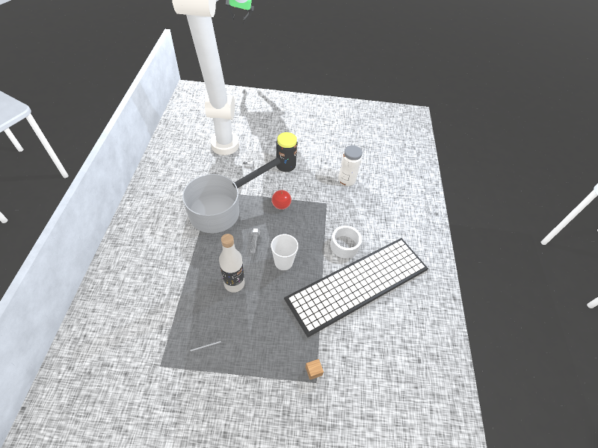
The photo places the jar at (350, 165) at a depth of 51 inches.
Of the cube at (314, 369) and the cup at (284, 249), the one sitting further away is the cup.
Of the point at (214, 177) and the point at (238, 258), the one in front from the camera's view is the point at (238, 258).
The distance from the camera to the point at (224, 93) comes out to 49 inches.
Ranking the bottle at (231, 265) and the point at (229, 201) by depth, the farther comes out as the point at (229, 201).
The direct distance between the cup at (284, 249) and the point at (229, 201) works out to 11 inches.
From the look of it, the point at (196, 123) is 60 inches from the camera.
